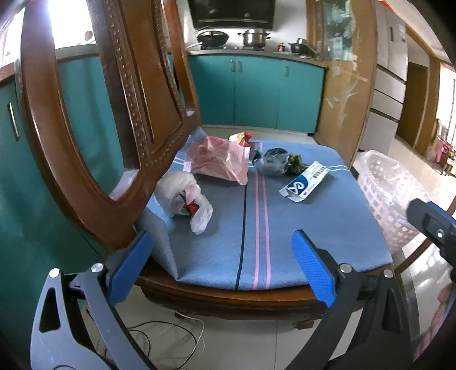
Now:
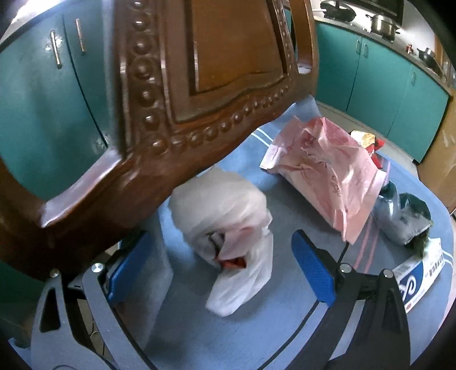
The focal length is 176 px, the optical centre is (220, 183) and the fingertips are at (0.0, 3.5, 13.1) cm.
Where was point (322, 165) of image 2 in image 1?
[213, 158]
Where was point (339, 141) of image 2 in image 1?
[219, 143]
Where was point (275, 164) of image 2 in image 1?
[190, 169]
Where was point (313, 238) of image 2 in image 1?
[225, 191]
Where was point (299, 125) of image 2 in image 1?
[196, 145]
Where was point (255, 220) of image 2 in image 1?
[193, 182]
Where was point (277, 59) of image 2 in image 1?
[176, 114]
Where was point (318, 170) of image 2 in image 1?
[213, 161]
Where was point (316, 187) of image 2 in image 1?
[214, 169]
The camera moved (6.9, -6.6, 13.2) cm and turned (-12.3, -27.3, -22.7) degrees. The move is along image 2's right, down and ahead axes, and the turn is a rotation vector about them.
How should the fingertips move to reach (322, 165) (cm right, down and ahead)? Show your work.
Same point in image 1: (213, 158)
Lens distortion: large, but it has little effect on this depth
With the camera's turn undone = (213, 158) rotated by (12.3, 27.3, 22.7) degrees = (324, 130)
Shift in y = 130 - 165 = -35 px
Pixels from centre = 130 - 183 = -53 px
Depth = (focal length * move down - pixels from centre * move ahead) / shift = (176 * (-6.6) - (-53) * 13.2) / (-35) = (-1161.6 - (-699.6)) / (-35) = -462 / (-35) = 13.2 cm
Right of the camera ~ 8.8 cm
Down from the camera ~ -1.5 cm
Offset = (right, down, depth) - fingertips = (8.8, -1.5, 13.2) - (0.0, 3.5, 13.1) = (8.8, -5.0, 0.1) cm
Between the fingers? no
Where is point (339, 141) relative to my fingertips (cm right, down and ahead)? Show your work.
Same point in image 1: (219, 143)
Lens distortion: too large to triangulate
Depth ~ 13.7 cm
Right of the camera ~ 11.5 cm
Down from the camera ~ -4.1 cm
Offset = (right, down, depth) - fingertips = (11.5, -4.1, 13.7) - (0.0, 3.5, 13.1) = (11.5, -7.6, 0.6) cm
Between the fingers? no
